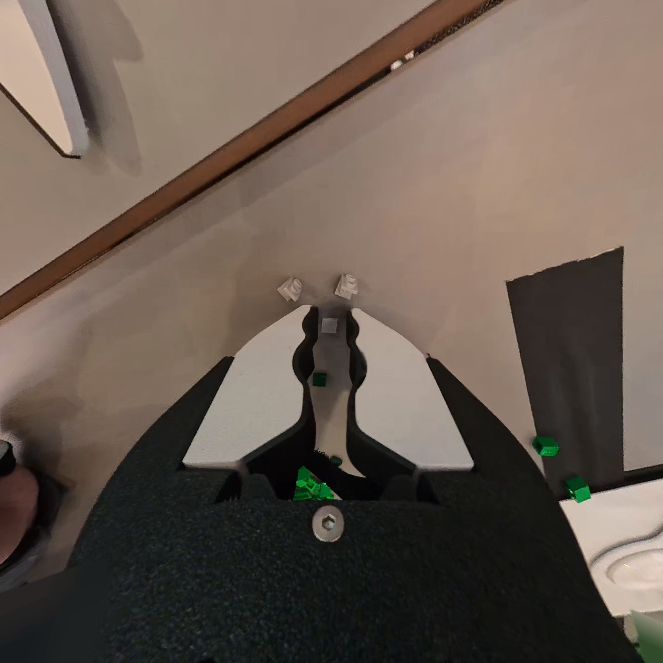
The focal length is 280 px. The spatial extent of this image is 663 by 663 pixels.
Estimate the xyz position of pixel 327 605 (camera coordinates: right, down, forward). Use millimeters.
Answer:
(-1, 40, 41)

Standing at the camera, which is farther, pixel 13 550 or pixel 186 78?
pixel 13 550

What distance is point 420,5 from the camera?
7.1 cm

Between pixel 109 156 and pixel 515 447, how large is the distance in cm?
14.6

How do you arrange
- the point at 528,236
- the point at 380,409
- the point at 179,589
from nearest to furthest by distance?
the point at 179,589, the point at 380,409, the point at 528,236

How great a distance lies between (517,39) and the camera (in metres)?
0.094

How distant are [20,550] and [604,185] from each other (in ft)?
1.334

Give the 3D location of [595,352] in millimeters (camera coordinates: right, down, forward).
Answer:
(142, 11, 149)

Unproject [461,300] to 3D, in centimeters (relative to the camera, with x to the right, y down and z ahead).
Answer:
(6.5, -1.5, 14.0)

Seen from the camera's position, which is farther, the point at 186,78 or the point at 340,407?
the point at 340,407

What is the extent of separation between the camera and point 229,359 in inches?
3.65

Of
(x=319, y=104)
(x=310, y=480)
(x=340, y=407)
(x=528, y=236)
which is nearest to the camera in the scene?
(x=319, y=104)

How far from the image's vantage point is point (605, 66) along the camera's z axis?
96mm

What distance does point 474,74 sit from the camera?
0.099 m

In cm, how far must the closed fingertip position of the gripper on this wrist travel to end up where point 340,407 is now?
6.8

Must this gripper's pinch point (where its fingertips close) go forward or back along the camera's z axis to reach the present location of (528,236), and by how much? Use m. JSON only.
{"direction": "back", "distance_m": 0.020}

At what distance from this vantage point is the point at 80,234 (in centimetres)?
10.2

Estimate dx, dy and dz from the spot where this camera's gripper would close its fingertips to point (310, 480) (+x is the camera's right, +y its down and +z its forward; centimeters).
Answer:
(-1.6, 12.1, 6.4)

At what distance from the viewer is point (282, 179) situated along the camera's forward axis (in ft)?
0.386

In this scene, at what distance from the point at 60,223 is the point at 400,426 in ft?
0.445

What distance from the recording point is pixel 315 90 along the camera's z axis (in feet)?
0.275

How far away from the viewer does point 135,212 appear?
0.105m

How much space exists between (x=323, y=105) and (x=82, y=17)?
0.069 metres

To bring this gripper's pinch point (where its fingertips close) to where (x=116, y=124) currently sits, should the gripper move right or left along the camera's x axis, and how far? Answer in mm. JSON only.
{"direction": "left", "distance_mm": 67}

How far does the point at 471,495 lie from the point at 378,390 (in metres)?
0.033

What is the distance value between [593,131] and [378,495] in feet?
0.773
